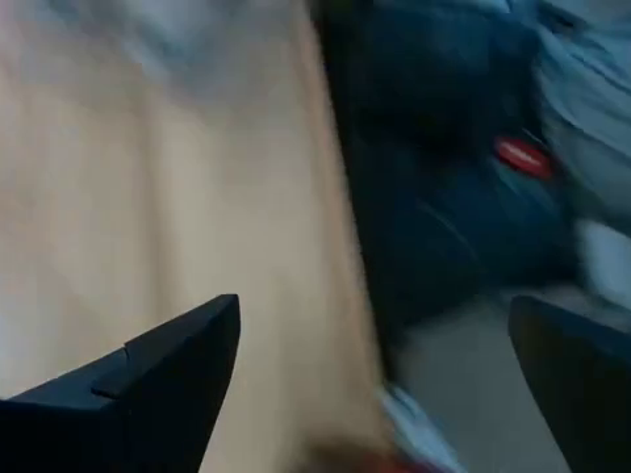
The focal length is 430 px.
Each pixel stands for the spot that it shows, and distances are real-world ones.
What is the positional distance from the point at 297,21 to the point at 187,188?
6.64 inches

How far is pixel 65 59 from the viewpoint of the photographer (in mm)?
260

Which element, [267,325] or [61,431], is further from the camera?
[267,325]

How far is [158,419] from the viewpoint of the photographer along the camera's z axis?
2.73 inches

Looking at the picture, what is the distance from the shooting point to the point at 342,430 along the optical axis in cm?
27.4

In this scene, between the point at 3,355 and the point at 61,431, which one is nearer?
the point at 61,431

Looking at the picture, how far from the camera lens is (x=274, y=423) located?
25.9cm

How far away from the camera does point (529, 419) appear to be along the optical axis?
34.0 centimetres

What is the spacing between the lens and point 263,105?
308mm

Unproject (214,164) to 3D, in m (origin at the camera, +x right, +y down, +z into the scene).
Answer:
(-0.066, -0.047, 0.282)

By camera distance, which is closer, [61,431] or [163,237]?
[61,431]

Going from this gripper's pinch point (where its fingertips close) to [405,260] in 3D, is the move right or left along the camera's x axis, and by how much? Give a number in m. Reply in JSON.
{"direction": "right", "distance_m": 0.054}

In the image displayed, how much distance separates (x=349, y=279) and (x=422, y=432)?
11.3cm

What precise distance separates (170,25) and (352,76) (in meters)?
0.138

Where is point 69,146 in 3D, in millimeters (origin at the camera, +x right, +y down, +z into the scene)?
(-141, -52, 250)

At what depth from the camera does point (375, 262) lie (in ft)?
1.032

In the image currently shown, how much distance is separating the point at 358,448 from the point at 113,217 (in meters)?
0.210

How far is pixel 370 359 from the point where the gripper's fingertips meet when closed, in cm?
19.8

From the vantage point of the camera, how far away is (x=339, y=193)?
31.6 centimetres

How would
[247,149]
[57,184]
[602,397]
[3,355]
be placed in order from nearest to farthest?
[602,397] → [3,355] → [57,184] → [247,149]

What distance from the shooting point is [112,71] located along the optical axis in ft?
0.886

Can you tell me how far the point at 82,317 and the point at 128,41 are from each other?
17.5 centimetres

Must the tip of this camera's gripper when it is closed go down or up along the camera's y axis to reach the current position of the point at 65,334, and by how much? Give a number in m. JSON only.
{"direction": "down", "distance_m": 0.031}

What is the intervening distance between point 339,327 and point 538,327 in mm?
209

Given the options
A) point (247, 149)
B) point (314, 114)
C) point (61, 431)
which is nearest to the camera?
point (61, 431)

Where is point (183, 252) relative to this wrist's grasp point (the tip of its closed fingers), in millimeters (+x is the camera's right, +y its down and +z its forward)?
(-95, -10, 153)

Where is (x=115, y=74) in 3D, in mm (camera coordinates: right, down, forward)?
(-125, -101, 271)
